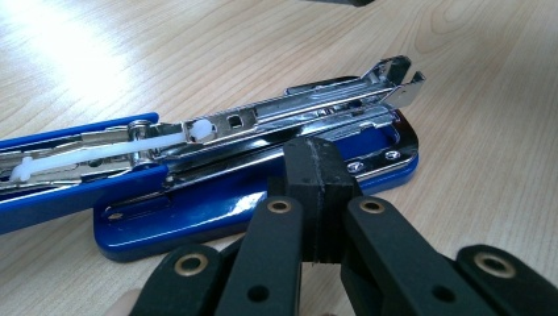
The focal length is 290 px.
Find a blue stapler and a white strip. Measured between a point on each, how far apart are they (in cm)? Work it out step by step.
Blue stapler: pixel (169, 179), depth ~ 9.7 cm
White strip: pixel (32, 166), depth ~ 8.4 cm
Difference across the image ~ 3.6 cm
Depth difference = 9.7 - 8.4 = 1.3 cm
Straight-line distance = sqrt(difference across the image**2 + depth difference**2) = sqrt(3.6**2 + 1.3**2) = 3.8 cm
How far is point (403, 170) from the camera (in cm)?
11.9
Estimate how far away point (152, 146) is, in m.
0.09
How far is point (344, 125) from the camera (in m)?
0.11
